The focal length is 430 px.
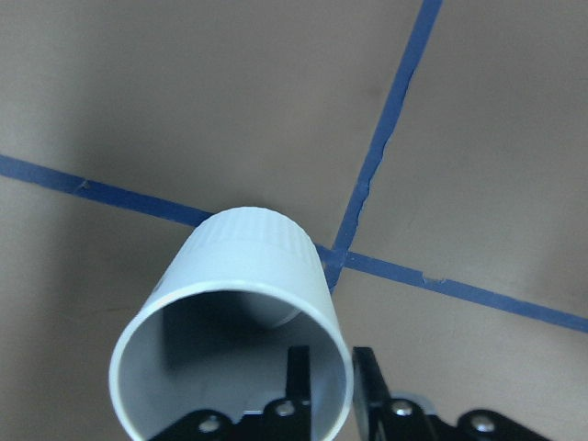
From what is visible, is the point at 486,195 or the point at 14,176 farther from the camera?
the point at 486,195

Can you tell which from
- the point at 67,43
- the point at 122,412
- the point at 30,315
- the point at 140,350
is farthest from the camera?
the point at 30,315

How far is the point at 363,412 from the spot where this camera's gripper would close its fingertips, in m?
0.03

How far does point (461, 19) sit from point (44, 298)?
266 mm

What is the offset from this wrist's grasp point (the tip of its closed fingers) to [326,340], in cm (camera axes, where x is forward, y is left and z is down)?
(1.5, 0.0, -0.9)

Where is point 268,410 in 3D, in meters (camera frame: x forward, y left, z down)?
(0.113, 0.007, 0.050)

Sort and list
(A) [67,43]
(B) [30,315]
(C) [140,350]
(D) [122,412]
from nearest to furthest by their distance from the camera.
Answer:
(D) [122,412] < (C) [140,350] < (A) [67,43] < (B) [30,315]

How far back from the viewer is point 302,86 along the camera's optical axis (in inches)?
8.64

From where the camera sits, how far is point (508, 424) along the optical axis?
10.5 centimetres

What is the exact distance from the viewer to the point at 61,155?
21.1cm

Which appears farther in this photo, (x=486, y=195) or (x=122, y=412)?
(x=486, y=195)

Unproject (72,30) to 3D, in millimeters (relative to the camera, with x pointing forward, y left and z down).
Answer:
(198, 104, -89)

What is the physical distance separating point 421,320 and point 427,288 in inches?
0.83

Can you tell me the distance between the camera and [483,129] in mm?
240

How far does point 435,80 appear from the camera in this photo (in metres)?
0.23

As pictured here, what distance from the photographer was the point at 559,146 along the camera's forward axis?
9.83 inches

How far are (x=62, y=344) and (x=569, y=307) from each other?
0.31m

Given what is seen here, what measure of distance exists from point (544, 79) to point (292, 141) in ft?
0.48

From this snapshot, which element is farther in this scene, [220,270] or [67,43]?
[67,43]

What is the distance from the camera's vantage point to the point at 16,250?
0.22 m

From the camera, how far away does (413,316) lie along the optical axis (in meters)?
0.26

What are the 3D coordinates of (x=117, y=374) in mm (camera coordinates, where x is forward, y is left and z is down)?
(121, 51, 43)

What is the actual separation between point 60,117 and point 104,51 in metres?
0.04

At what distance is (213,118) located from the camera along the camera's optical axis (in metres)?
0.22

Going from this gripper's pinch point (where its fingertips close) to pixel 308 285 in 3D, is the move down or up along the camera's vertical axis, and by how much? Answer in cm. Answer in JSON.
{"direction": "up", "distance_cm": 3.5}

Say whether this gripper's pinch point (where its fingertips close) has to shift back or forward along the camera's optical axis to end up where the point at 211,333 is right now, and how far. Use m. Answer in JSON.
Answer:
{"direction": "forward", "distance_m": 0.053}

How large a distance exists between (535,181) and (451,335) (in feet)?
0.35
